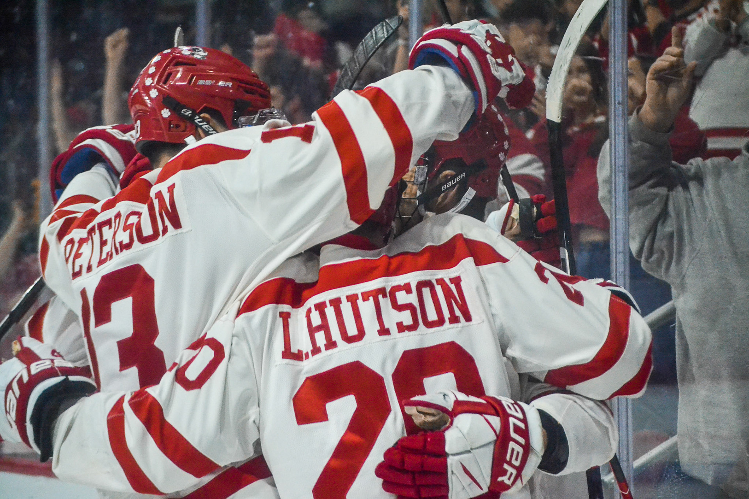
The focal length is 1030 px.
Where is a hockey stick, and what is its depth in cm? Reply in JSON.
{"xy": [365, 53], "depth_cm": 251.1}
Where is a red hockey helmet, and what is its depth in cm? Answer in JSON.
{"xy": [192, 92], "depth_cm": 213.2}
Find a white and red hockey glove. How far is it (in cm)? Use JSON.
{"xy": [477, 62], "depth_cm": 188.2}
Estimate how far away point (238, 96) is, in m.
2.166
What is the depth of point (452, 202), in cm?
226.4
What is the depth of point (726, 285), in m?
2.262
